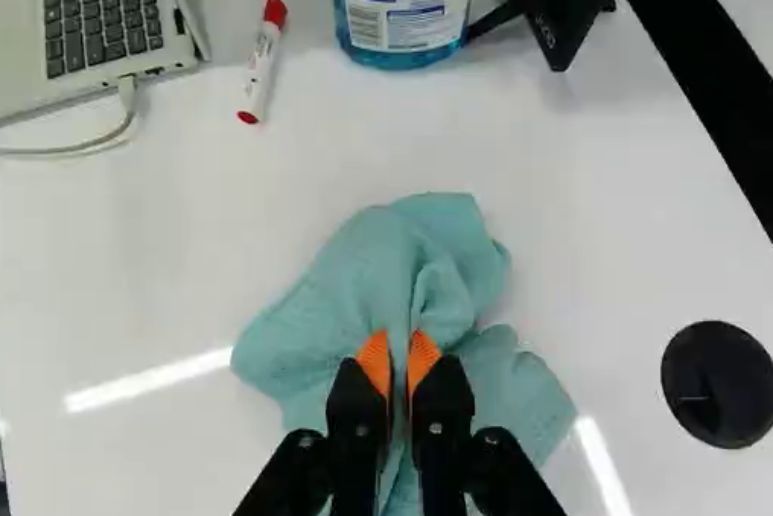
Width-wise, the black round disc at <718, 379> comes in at 3.6in.
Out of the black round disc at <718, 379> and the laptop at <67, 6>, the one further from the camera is the laptop.
